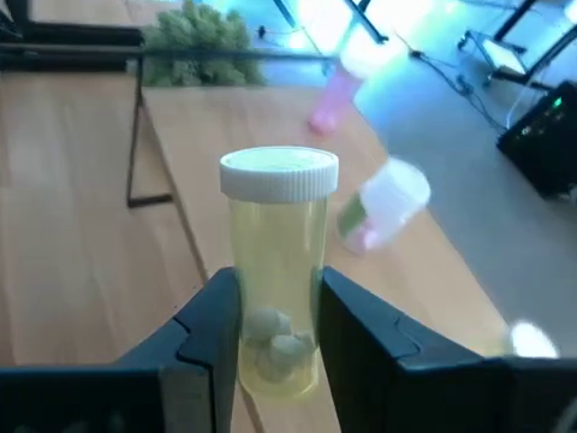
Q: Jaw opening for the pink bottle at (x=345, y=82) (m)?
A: 0.024 metres.
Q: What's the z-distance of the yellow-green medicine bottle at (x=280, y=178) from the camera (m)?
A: 0.079 metres.
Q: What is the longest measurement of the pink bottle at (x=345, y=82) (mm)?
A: 59 millimetres.
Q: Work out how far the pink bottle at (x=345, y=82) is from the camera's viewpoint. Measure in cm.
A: 29.1 centimetres.
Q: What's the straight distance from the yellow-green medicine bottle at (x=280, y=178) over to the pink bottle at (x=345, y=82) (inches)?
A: 9.5 inches.
